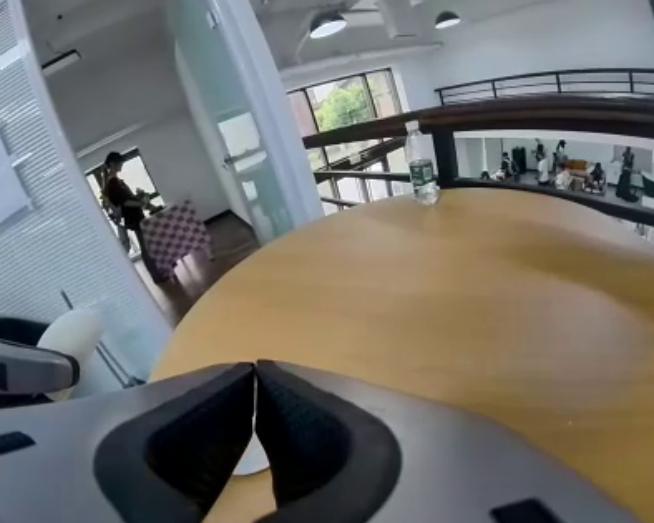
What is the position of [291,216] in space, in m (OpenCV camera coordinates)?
(-0.188, -0.243, 1.337)

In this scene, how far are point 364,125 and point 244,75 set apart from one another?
24.74 inches

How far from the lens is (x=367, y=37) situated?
13.178 ft

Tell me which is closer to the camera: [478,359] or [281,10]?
[478,359]

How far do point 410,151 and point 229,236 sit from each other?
2970 millimetres

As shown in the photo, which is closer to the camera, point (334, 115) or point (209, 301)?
point (209, 301)

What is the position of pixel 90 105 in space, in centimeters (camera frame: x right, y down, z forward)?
(-321.8, -221.9, 210.3)

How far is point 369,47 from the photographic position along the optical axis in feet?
14.177

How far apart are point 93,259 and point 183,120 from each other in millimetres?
3302

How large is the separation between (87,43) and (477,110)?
4.102m

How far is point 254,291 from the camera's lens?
0.558m

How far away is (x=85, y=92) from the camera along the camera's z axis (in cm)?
198.6

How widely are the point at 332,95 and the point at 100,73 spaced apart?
428.6 cm

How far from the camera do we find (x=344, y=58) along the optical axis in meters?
4.133

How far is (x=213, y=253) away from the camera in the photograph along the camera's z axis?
283.5 centimetres

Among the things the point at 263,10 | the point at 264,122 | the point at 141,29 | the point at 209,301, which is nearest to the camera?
the point at 209,301

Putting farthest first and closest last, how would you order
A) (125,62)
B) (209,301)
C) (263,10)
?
(263,10) > (125,62) > (209,301)

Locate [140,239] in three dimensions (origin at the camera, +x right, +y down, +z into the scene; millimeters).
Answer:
(-2035, -210, 2251)

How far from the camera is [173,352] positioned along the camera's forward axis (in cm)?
43.0

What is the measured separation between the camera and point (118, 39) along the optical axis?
1.780 metres

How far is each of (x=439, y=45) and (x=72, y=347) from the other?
7.631 meters

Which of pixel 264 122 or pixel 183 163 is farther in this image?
pixel 183 163

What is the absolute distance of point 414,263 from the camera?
501mm
